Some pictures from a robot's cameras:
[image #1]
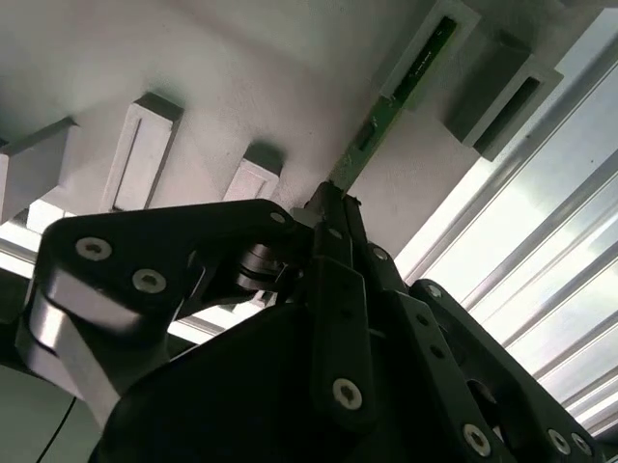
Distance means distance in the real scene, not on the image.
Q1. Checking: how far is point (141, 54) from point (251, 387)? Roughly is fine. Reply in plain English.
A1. Estimated: 5 inches.

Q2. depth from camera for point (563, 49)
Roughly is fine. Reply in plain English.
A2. Looks like 6 inches.

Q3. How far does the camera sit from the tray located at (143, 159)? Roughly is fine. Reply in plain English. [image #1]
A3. About 6 inches.

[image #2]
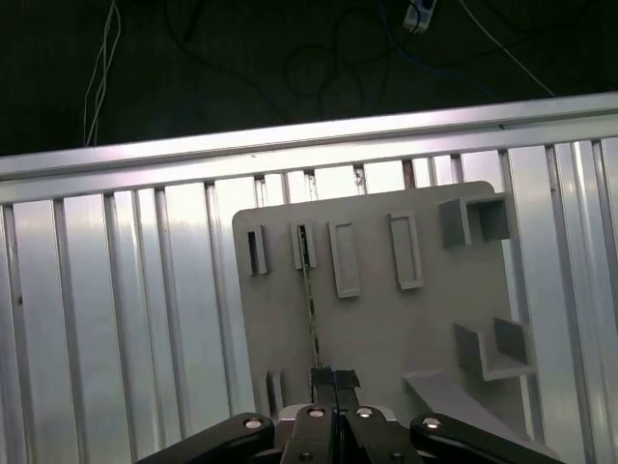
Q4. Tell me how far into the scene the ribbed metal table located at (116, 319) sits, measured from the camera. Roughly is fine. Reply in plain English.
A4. It's roughly 12 inches from the lens.

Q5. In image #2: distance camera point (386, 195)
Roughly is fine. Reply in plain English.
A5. Roughly 12 inches from the viewpoint.

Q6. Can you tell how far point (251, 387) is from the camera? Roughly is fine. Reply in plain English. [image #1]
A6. 3 inches.

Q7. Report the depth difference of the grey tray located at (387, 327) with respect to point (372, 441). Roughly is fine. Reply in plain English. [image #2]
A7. Roughly 8 inches farther from the camera.

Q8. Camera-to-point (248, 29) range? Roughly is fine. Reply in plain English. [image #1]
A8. Depth: 6 inches.

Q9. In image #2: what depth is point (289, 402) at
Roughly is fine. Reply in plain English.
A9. Roughly 11 inches from the viewpoint.

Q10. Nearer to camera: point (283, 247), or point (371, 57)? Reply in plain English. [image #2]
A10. Point (283, 247) is closest.

